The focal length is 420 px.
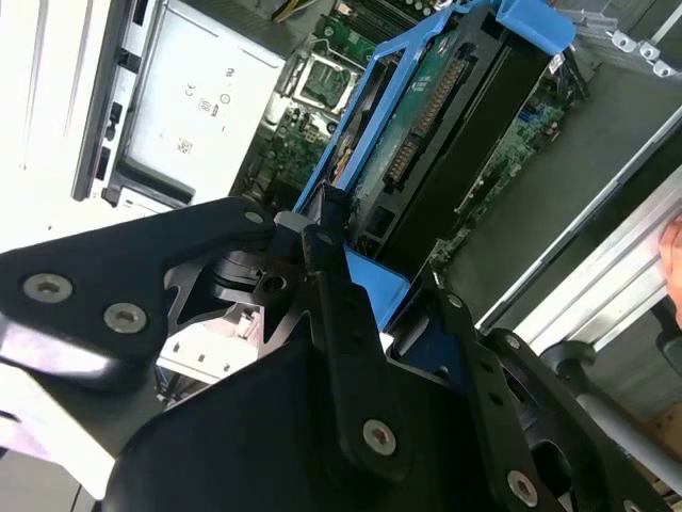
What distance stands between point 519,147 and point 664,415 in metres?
2.220

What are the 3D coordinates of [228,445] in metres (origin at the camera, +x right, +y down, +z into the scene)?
(-0.016, 0.027, 0.060)

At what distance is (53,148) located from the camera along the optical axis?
0.468 meters

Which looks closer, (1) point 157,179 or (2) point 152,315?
(2) point 152,315

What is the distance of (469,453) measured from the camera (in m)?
0.075

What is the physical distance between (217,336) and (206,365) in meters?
0.066

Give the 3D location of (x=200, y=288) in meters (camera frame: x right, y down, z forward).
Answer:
(-0.034, 0.008, 0.103)

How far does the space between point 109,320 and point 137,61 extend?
24.8 centimetres

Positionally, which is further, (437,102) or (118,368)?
(437,102)

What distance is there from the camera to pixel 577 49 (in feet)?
1.240

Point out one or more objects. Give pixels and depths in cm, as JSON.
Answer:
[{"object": "power supply box", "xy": [204, 107], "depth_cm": 28.1}]

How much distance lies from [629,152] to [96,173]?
373mm

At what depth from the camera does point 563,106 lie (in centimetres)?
40.1

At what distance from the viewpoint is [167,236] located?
0.089 meters

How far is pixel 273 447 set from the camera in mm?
63

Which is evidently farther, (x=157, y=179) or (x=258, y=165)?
(x=258, y=165)

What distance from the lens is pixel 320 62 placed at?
0.382 meters

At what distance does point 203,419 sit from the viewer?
0.062 metres
